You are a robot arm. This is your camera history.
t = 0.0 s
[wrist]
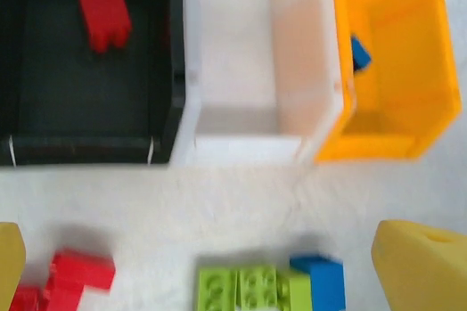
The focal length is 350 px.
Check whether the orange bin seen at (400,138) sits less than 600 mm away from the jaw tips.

Yes

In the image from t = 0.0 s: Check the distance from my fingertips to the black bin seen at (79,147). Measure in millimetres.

Roughly 161 mm

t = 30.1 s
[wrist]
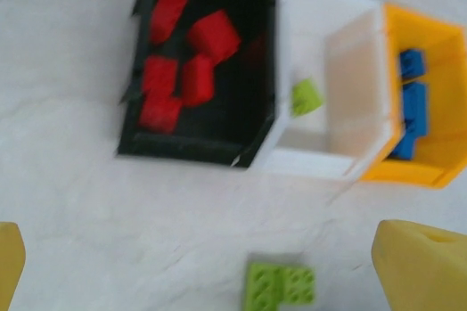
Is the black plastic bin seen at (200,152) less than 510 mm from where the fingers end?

Yes

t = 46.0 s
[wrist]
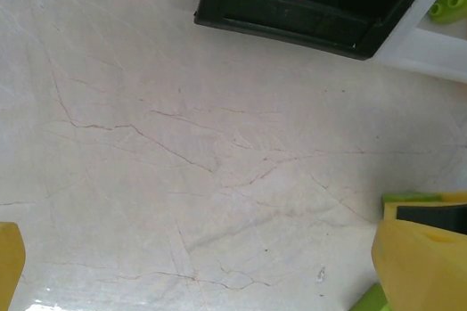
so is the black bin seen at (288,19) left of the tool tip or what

No

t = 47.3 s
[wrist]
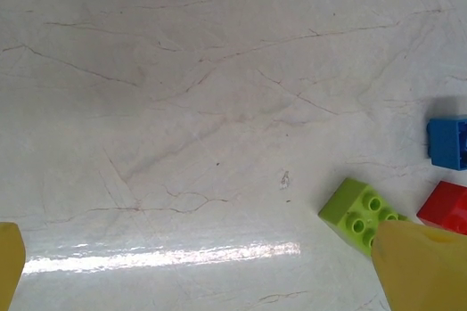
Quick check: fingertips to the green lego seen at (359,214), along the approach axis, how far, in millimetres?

Roughly 86 mm

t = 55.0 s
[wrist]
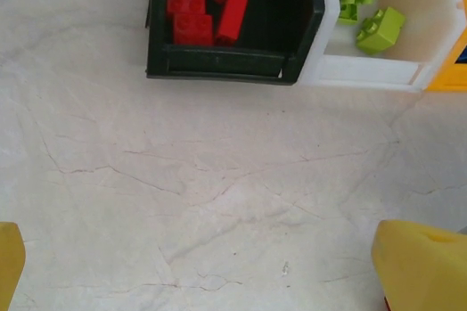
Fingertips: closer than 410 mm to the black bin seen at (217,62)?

Yes

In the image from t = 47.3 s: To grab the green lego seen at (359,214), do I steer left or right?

Right

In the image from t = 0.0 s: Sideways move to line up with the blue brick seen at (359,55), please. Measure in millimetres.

155 mm to the right

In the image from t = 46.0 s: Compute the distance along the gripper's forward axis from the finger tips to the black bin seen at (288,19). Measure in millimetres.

Roughly 141 mm

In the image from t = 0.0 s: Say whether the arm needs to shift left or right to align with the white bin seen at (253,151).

Right

